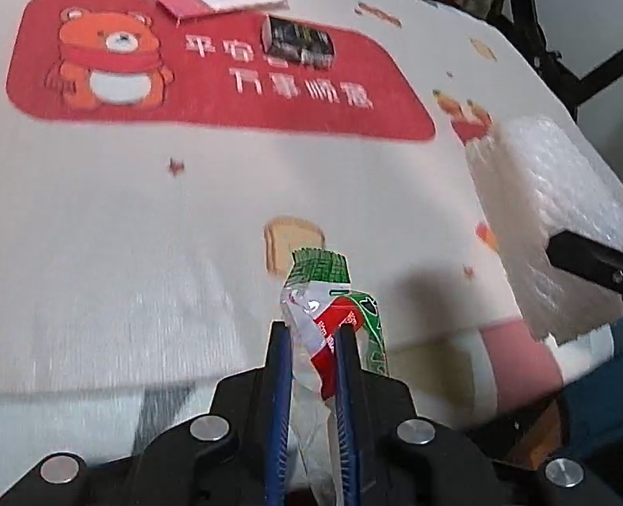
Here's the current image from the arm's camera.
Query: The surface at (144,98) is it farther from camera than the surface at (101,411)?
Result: Yes
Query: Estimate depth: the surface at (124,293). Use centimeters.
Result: 24.2 cm
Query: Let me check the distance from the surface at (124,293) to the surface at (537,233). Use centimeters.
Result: 21.0 cm
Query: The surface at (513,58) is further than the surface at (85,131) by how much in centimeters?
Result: 41.7 cm
